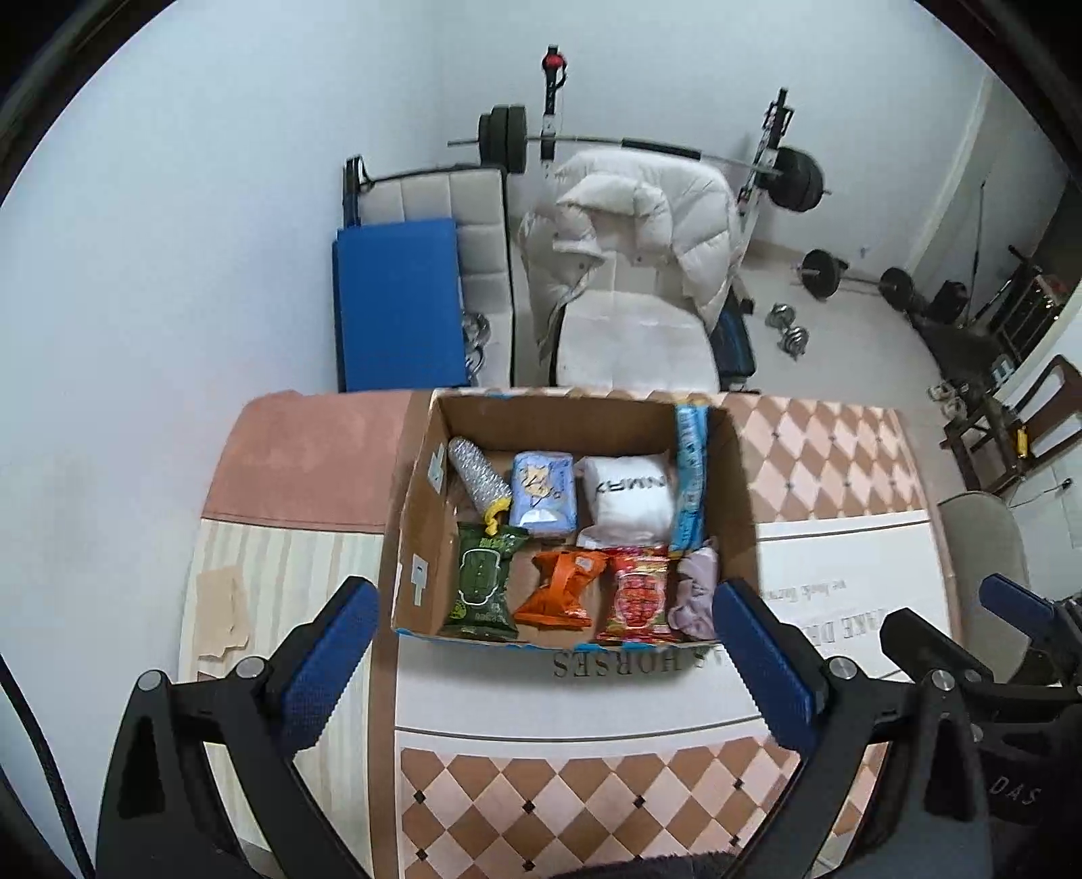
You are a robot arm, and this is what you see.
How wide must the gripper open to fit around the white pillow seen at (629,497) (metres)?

0.094 metres

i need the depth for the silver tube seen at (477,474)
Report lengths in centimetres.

45.0 centimetres

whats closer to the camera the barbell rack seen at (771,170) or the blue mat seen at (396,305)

the blue mat

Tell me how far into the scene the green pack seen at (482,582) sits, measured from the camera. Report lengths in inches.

15.5 inches

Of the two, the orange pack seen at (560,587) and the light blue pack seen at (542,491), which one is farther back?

the light blue pack

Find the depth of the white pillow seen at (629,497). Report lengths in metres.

0.430 metres

